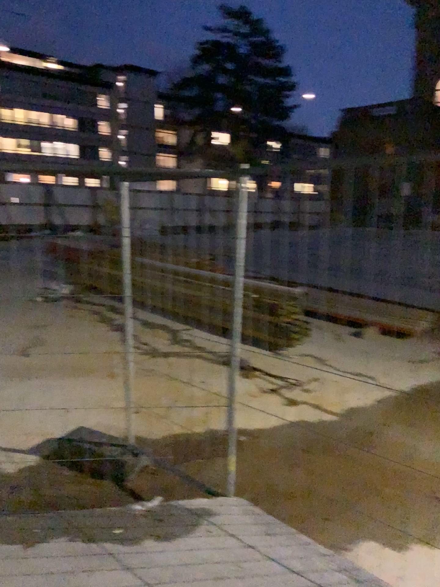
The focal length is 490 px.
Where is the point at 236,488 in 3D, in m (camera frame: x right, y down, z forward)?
(0.11, 1.29, 3.13)

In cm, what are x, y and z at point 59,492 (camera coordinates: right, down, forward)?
(-92, 118, 280)

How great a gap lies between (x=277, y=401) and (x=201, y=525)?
7.01 ft

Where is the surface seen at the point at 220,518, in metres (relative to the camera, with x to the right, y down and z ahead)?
(0.00, 1.14, 2.40)

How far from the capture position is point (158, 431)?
12.6 ft

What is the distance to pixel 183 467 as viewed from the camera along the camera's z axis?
334cm

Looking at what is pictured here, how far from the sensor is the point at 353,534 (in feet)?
8.77

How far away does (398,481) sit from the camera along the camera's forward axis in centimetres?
322

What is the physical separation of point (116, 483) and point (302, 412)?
180 centimetres

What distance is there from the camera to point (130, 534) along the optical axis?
231 centimetres

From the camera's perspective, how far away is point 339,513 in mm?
2854

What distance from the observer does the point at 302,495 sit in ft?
9.93

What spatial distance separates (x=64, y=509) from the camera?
2.60 meters

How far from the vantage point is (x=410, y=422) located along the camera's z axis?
4.13m

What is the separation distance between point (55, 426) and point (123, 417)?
0.53 m
